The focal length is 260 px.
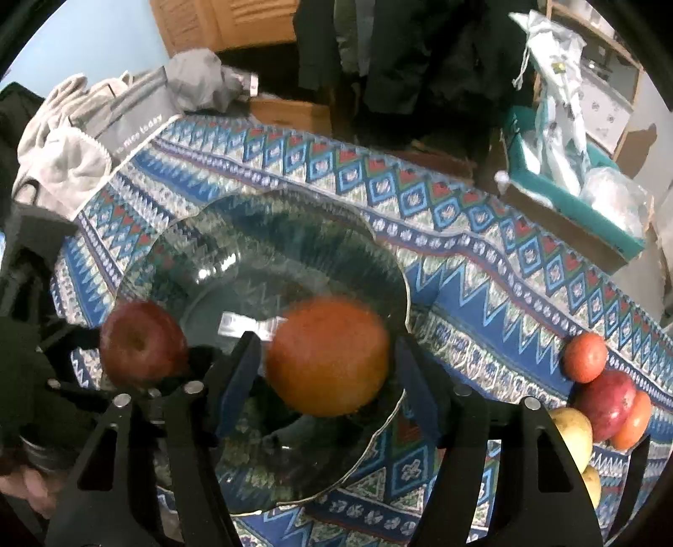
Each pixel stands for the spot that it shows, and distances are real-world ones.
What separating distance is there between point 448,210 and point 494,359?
14.3 centimetres

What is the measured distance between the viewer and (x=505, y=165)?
33.9cm

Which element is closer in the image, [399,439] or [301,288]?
[399,439]

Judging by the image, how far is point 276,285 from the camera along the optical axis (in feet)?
0.71

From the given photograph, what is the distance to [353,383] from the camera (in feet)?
0.33

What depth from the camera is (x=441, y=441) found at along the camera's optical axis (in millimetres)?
58

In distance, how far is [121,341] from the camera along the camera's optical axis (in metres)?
0.13

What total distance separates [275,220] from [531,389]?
26.2 centimetres

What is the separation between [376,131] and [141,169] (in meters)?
0.62

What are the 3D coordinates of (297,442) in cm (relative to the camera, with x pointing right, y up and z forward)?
(-1.9, -11.5, 14.9)

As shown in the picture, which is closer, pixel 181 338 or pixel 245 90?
pixel 181 338

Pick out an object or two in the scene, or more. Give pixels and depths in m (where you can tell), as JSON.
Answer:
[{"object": "orange", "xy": [328, 358], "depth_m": 0.103}, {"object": "patterned tablecloth", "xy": [484, 269], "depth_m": 0.173}, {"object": "wide glass bowl", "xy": [269, 219]}]

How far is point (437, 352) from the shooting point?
0.499ft

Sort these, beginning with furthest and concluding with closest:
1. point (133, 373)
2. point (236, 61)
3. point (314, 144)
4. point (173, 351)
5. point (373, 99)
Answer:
point (236, 61), point (373, 99), point (314, 144), point (173, 351), point (133, 373)

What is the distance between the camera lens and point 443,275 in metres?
0.18

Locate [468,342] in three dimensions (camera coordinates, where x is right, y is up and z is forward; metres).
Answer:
(0.100, -0.049, 0.157)

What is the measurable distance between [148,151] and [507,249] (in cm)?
54.5

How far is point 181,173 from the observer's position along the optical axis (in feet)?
1.05
